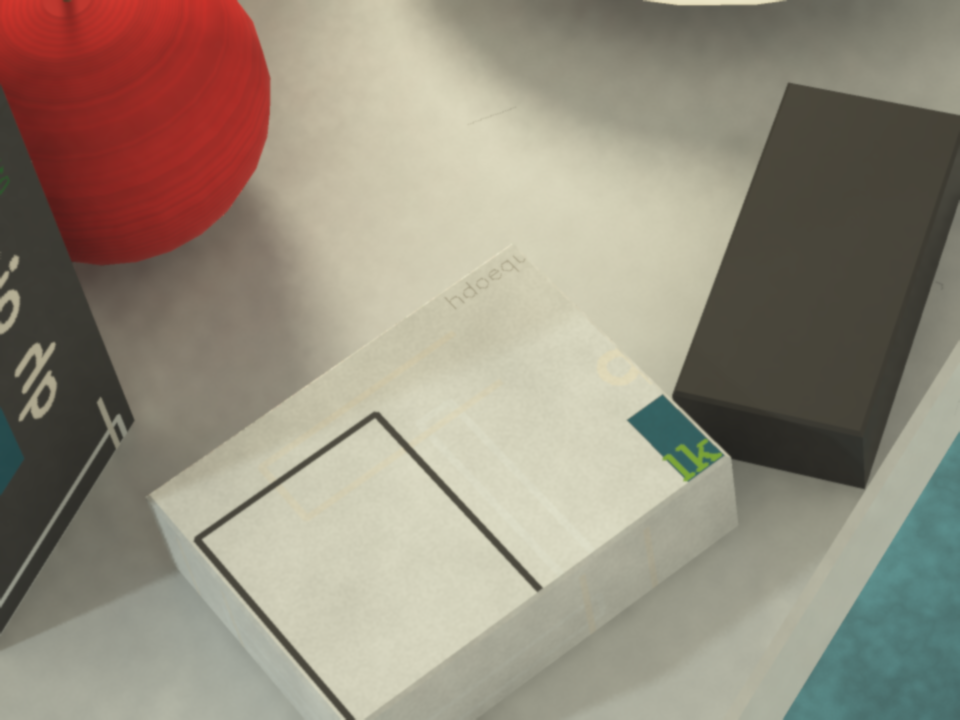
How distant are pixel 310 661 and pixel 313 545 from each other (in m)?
0.03

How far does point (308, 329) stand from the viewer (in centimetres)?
65.5

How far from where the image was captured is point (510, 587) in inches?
22.92

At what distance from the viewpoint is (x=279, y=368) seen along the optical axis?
25.60 inches

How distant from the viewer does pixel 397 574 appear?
58.7 centimetres

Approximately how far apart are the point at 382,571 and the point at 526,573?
2.8 centimetres

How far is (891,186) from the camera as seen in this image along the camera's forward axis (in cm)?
63.1

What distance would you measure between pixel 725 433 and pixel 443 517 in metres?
0.06

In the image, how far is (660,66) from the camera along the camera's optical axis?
68.3 centimetres

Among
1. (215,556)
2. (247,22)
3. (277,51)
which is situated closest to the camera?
(215,556)

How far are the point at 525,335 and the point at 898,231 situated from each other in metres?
0.08

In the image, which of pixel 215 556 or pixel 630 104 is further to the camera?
pixel 630 104

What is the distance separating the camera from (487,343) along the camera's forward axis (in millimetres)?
614

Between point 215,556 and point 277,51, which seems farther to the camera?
point 277,51

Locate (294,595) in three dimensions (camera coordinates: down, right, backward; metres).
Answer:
(0.045, -0.035, -0.587)

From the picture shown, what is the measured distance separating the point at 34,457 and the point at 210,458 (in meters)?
0.04

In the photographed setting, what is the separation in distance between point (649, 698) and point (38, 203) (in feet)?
0.49

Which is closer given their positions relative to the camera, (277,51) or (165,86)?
(165,86)

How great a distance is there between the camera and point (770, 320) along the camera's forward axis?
616 mm

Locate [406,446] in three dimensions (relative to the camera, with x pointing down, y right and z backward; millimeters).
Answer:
(17, -14, -603)

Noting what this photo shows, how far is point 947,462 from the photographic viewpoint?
1446 mm

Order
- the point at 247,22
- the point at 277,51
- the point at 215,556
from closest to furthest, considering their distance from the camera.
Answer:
the point at 215,556
the point at 247,22
the point at 277,51

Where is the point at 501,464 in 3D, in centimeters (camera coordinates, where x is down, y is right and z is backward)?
(2.0, 0.4, -59.8)
